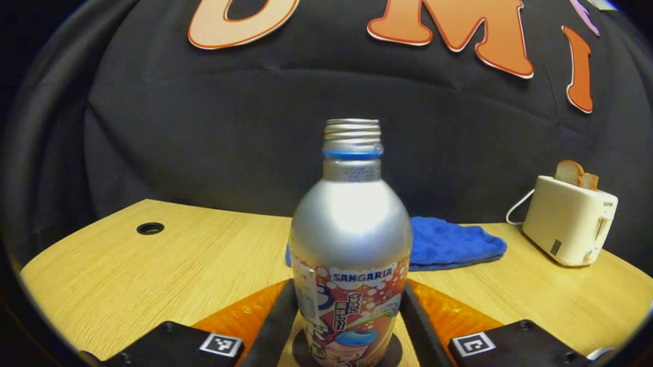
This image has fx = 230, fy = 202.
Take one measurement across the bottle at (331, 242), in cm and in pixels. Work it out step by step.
True span ~ 5.6 cm
Edge pixels: (289, 236), (410, 253)
Span in the image = sqrt((410 - 289)**2 + (253 - 236)**2) = 122 px
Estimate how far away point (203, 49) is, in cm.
31.0
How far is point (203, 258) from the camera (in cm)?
26.3
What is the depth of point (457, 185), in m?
0.428
